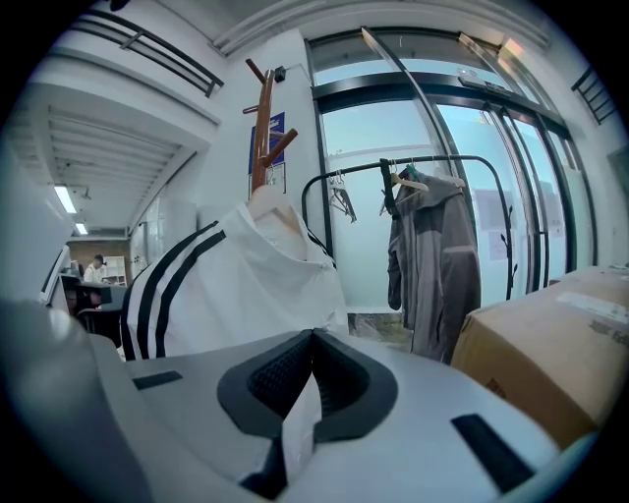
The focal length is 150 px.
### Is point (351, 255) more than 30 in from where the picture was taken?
Yes.

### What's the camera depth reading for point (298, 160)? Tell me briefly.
Point (298, 160) has a depth from the camera of 31.1 in.

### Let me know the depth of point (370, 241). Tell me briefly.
Relative to the camera, point (370, 241) sits at a depth of 38.8 in.

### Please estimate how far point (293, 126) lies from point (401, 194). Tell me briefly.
Point (293, 126) and point (401, 194) are 31.7 in apart.

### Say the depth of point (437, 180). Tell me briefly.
The camera sees point (437, 180) at a depth of 16.4 in.

